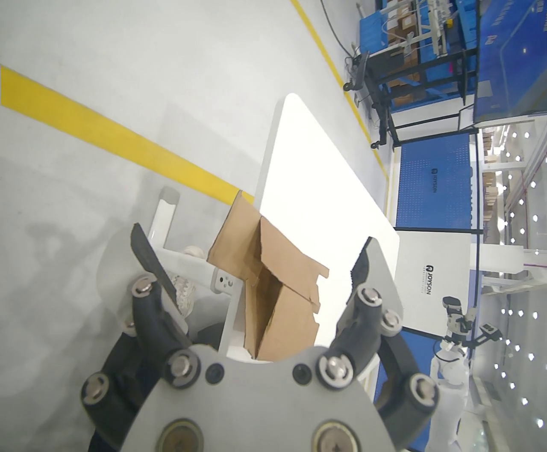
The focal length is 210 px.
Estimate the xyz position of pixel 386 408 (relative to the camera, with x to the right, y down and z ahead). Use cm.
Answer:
(4.1, 5.8, 6.2)

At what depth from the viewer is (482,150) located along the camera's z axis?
2943 mm

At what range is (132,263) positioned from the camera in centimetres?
8.6

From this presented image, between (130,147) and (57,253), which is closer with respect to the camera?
(57,253)

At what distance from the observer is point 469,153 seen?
2.781 metres

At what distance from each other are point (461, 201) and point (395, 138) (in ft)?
4.636

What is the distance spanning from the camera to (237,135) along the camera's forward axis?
1002 mm

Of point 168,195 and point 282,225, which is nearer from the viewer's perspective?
point 282,225

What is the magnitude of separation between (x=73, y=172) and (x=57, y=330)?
45.1cm

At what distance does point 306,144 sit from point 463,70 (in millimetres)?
2530

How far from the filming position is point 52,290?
0.530 m

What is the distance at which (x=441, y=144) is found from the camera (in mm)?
3047

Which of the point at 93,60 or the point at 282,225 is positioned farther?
the point at 93,60

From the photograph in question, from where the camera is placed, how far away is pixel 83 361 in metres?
0.575

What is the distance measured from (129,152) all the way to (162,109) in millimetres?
214

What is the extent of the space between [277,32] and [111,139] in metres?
1.213

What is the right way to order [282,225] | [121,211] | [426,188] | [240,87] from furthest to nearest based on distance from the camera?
1. [426,188]
2. [240,87]
3. [121,211]
4. [282,225]

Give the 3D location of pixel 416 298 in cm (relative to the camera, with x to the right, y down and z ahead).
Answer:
(219.3, 97.5, 279.6)

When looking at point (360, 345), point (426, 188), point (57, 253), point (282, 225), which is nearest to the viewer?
point (360, 345)

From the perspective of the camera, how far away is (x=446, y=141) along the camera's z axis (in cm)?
301.1

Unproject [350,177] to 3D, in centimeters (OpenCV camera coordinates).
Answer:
(19.9, -11.6, 45.4)

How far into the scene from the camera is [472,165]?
9.048ft

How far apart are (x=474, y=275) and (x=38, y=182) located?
13.155ft
